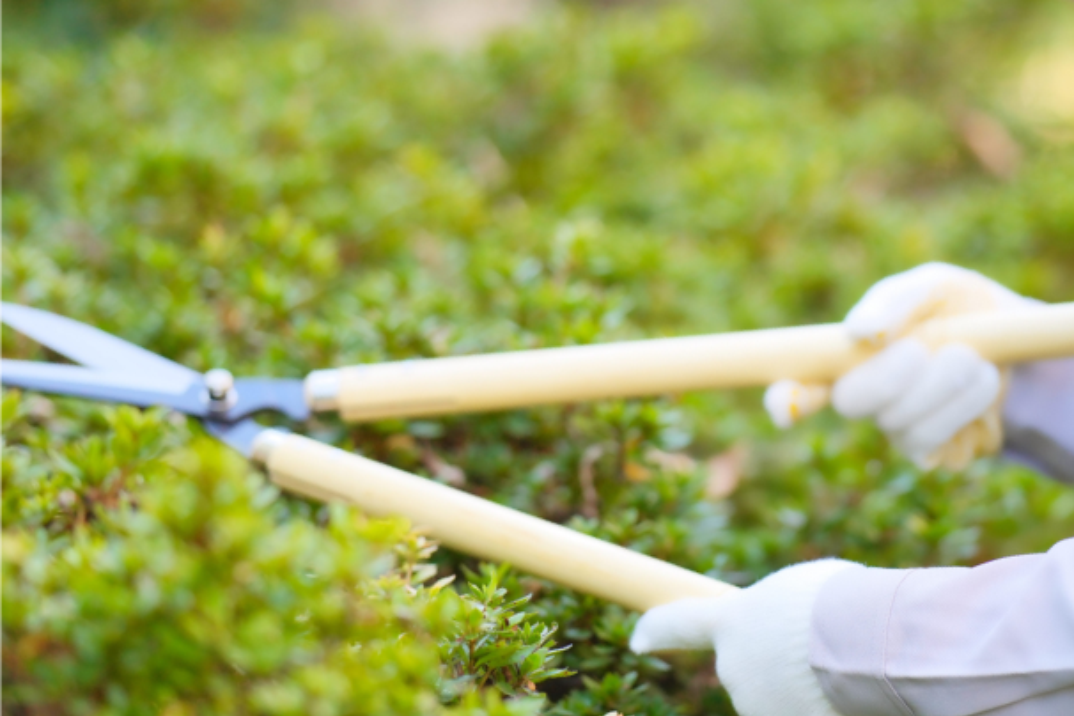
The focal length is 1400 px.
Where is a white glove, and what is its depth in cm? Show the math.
Position in the image: (913, 373)
Opposite edges: (780, 428), (1025, 300)
Apparent span = sqrt((1025 - 780)^2 + (428 - 300)^2) = 276 px
Physical span: about 21.4 cm
Distance from the camera = focal length * physical span / apparent span = 1400 * 21.4 / 276 = 108.6 cm
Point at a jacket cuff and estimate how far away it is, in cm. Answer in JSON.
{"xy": [858, 645], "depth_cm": 83.7}
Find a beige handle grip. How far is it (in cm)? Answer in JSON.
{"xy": [697, 364], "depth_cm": 106.2}
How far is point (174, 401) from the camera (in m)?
1.048
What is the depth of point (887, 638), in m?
0.830
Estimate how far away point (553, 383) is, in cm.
105.7
